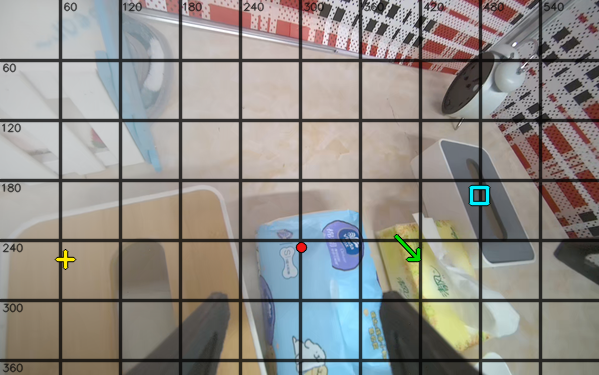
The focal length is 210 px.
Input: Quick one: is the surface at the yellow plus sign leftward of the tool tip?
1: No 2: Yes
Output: 2
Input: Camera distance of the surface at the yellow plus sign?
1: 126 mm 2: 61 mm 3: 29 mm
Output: 1
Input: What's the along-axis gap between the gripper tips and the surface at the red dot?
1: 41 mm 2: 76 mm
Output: 2
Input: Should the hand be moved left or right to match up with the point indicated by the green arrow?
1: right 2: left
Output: 1
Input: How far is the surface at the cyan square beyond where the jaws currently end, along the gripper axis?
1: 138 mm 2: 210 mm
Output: 2
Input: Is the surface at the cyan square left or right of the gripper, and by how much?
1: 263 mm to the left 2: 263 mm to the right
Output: 2
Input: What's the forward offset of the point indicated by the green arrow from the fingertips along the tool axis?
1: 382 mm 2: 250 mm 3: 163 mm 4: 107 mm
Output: 4
